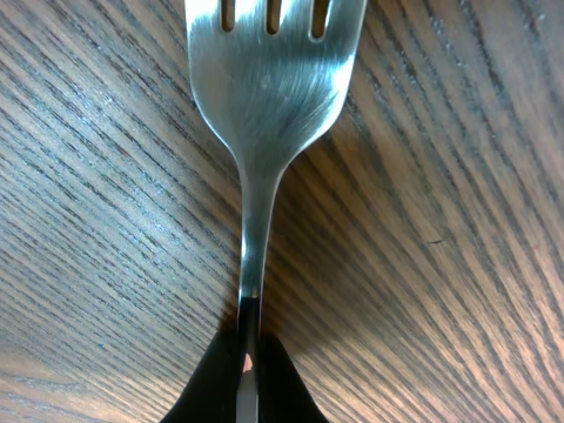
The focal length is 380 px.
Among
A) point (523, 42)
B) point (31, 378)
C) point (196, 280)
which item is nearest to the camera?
point (523, 42)

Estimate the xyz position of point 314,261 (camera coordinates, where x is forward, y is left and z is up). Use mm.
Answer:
(80, -6, -10)

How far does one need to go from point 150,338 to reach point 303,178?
0.197 feet

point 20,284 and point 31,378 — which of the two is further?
point 31,378

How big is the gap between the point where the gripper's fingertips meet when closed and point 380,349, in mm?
33

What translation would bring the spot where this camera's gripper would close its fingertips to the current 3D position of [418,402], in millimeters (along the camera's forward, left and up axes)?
(12, -46, -18)

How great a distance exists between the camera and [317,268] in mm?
81

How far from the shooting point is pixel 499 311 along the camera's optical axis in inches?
3.43

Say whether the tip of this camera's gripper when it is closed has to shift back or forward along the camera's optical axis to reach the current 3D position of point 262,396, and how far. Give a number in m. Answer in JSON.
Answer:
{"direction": "back", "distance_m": 0.029}

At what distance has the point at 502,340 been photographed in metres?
0.092

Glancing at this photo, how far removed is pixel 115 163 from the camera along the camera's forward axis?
6.8cm

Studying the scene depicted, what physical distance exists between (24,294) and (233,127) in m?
0.069

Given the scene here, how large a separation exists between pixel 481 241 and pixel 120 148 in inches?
2.76

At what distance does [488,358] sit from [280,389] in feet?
0.194

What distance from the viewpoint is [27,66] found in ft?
0.191

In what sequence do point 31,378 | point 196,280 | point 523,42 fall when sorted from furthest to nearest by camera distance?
1. point 31,378
2. point 196,280
3. point 523,42

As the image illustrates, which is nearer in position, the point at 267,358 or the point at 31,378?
the point at 267,358

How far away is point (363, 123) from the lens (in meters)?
0.064

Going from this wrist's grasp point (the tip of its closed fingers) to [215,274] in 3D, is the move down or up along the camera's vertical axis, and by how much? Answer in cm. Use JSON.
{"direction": "up", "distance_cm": 2.0}

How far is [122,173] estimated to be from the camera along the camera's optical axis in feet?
0.227

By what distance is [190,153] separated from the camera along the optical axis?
67 mm

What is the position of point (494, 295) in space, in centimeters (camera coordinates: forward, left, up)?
(8.4, -4.5, -1.8)

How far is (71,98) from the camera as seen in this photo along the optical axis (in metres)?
0.061

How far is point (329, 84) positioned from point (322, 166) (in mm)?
15

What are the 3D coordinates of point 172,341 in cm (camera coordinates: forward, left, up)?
(9.5, 2.8, -3.3)
